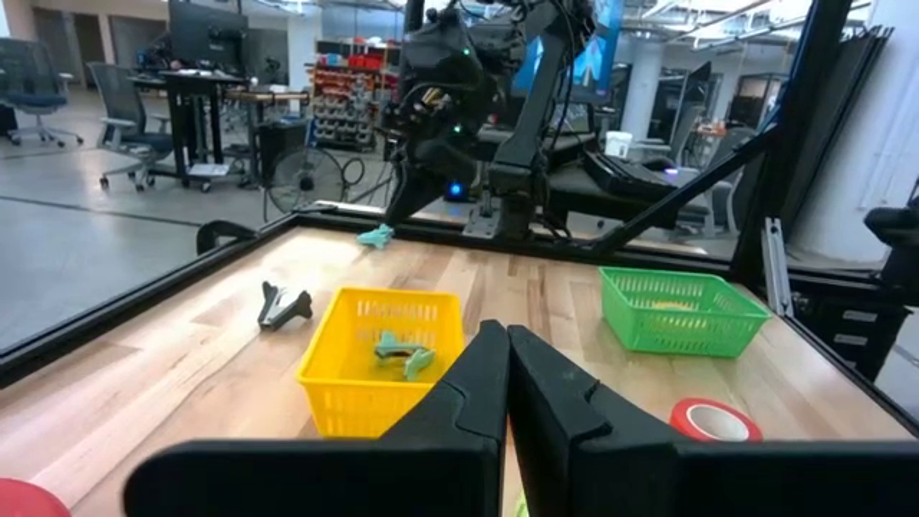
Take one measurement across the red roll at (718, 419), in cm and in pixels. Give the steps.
Actual size ≈ 6.4 cm
Endpoints: (671, 418), (751, 421)
Size in the image = sqrt((751 - 671)^2 + (421 - 418)^2) = 80 px
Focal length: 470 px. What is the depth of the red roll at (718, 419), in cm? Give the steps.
Distance from the camera = focal length * actual size / size in the image = 470 * 6.4 / 80 = 37.6 cm
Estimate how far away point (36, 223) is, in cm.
258.1
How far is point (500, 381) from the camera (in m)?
0.076
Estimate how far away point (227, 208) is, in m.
3.137
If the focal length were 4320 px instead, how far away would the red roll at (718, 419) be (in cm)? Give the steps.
Distance from the camera = focal length * actual size / size in the image = 4320 * 6.4 / 80 = 345.6 cm
